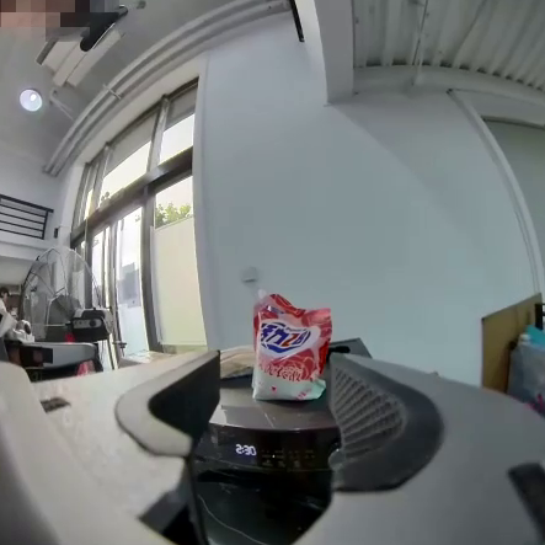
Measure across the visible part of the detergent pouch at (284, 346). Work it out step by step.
Physical size ≈ 17.5 cm
Opposite edges: (255, 346), (328, 348)
Size in the image = √((328 - 255)² + (348 - 346)²) = 73 px
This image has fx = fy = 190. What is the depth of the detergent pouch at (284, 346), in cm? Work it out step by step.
Distance = focal length · physical size / size in the image = 190 · 17.5 / 73 = 45.5 cm
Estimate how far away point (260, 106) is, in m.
1.305
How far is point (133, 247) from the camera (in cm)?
195.2
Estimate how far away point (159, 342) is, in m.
1.692
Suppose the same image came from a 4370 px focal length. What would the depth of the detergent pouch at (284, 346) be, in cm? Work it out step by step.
Distance = focal length · physical size / size in the image = 4370 · 17.5 / 73 = 1047.6 cm
